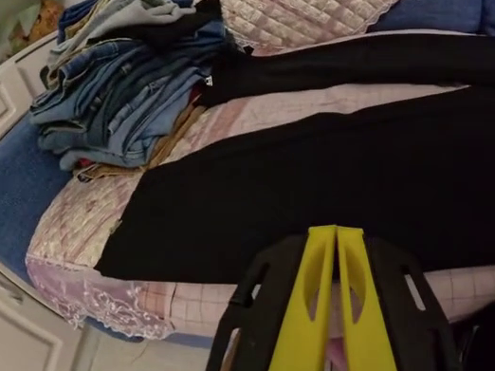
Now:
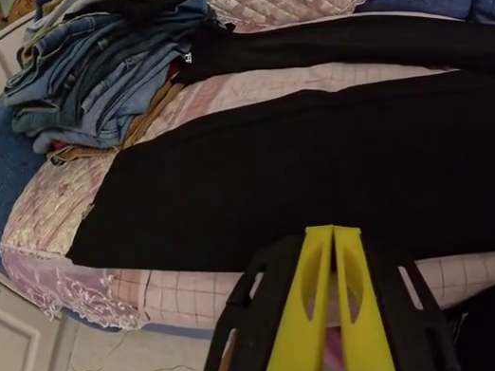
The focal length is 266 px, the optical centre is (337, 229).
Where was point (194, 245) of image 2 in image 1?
[219, 260]
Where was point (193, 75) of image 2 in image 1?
[214, 98]
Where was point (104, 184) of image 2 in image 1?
[132, 201]
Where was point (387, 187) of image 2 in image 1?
[399, 205]
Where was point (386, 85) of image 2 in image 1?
[400, 105]
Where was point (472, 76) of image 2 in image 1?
[482, 91]
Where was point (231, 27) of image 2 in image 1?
[250, 50]
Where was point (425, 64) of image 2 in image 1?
[437, 82]
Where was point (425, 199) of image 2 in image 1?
[435, 215]
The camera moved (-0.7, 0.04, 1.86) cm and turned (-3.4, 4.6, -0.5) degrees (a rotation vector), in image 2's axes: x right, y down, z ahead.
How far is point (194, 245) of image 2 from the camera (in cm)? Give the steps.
Same point in image 1: (219, 260)
Lens distortion: too large to triangulate
Depth by eye ≈ 28.7 cm
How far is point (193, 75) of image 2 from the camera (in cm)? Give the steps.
Same point in image 1: (214, 98)
Lens distortion: too large to triangulate
Depth by eye ≈ 57.1 cm
